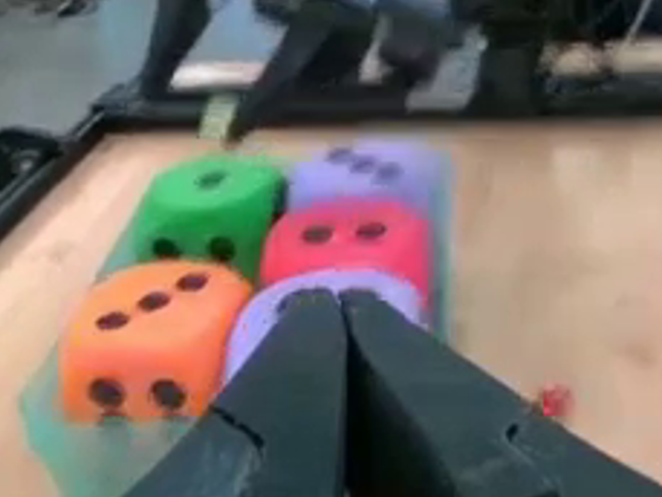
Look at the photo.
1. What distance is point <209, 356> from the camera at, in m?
0.405
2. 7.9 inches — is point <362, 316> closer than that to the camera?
yes
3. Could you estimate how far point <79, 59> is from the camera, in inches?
155.0
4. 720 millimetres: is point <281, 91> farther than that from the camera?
no
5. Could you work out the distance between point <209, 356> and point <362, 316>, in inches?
12.3
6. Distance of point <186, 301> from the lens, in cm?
43.1
